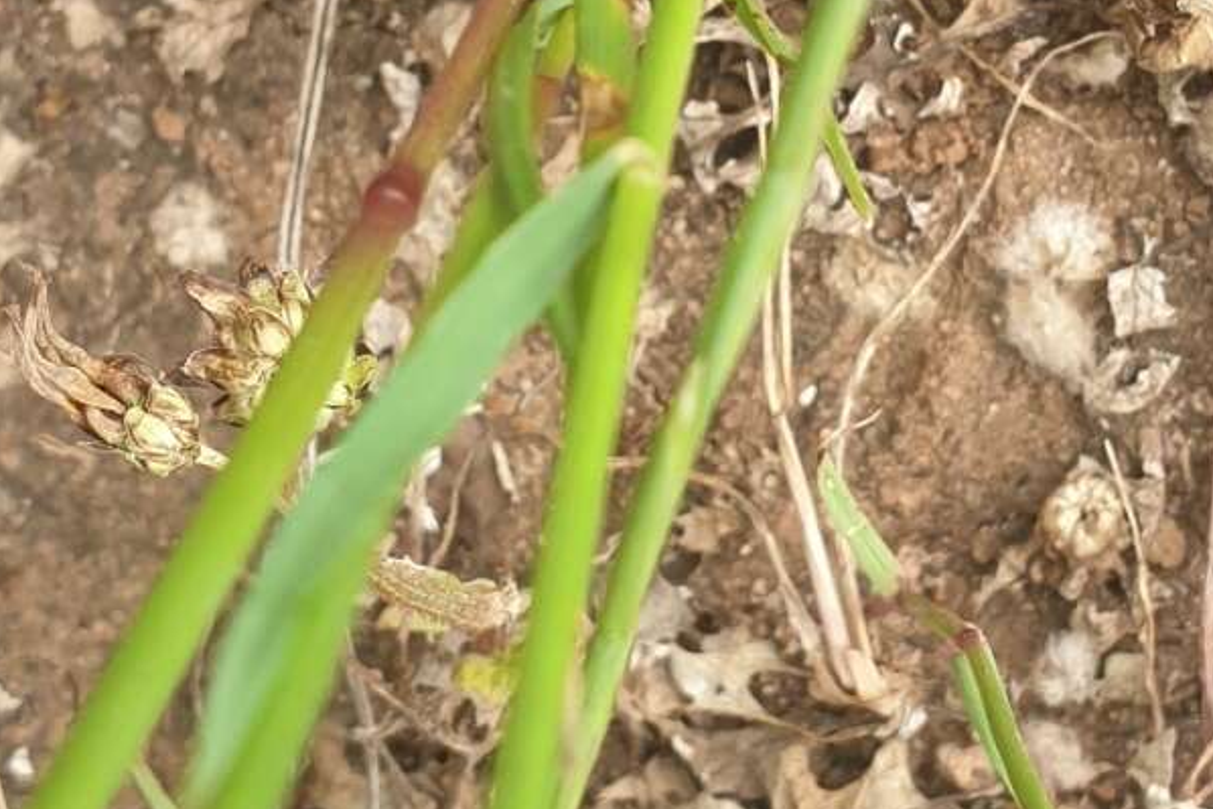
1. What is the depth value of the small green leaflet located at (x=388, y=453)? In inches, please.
8.7in
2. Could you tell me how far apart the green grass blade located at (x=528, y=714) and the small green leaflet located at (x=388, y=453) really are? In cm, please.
2.0cm
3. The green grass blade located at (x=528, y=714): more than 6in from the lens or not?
Yes
